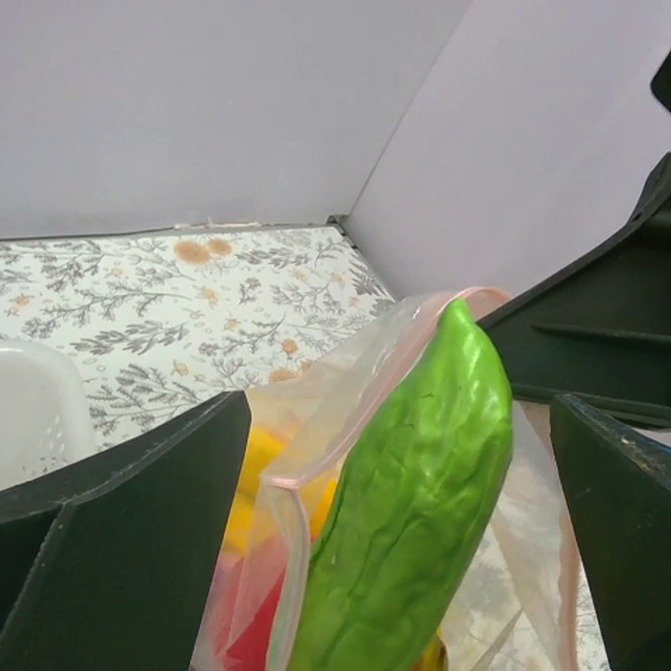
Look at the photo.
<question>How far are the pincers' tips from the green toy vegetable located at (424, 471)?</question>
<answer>2.2 cm, roughly.</answer>
